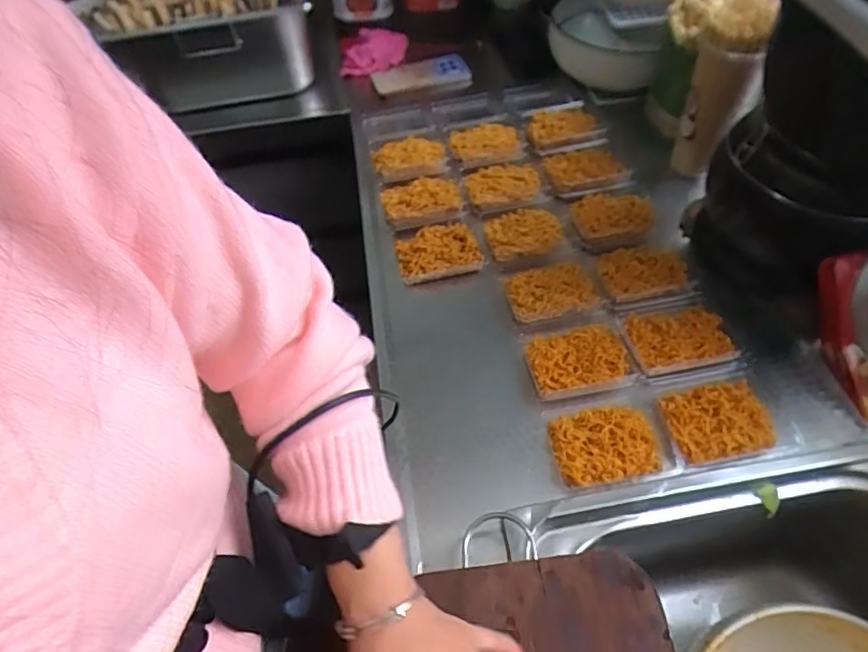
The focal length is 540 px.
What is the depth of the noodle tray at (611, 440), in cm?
51.3
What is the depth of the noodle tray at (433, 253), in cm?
67.0
